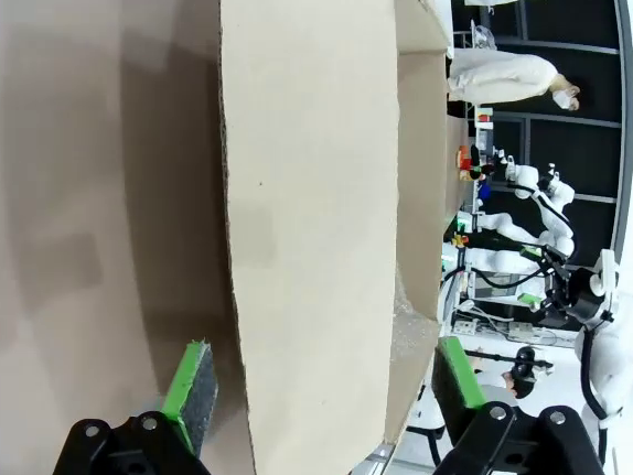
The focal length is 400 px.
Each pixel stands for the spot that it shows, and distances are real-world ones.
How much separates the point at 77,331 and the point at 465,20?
500.6cm

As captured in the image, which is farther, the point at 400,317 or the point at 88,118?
the point at 400,317

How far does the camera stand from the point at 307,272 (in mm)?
188

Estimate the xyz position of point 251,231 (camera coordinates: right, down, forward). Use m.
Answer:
(-0.026, -0.002, 0.159)

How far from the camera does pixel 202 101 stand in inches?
8.76

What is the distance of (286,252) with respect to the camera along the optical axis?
176mm

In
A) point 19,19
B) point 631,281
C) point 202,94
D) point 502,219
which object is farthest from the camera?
point 631,281

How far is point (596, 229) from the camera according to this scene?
4039mm

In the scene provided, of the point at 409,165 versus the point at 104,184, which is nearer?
the point at 104,184

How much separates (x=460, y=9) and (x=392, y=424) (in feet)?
16.195

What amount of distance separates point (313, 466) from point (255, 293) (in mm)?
136

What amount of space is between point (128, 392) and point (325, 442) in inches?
4.83

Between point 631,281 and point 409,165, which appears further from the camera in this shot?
point 631,281

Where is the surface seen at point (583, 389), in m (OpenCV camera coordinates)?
(0.503, 0.286, 0.596)

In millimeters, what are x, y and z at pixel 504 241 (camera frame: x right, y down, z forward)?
(1335, 30, 2629)

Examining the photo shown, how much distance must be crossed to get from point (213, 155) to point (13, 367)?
16.5 centimetres

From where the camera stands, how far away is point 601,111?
353.5 centimetres

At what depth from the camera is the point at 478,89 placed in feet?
6.860

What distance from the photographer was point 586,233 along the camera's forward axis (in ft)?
13.550

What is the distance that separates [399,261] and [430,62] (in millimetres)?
259

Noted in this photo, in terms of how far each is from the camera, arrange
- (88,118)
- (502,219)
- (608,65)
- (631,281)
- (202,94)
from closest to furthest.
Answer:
(88,118) < (202,94) < (502,219) < (608,65) < (631,281)

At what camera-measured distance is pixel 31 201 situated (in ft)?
0.446

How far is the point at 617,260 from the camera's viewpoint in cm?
385.6
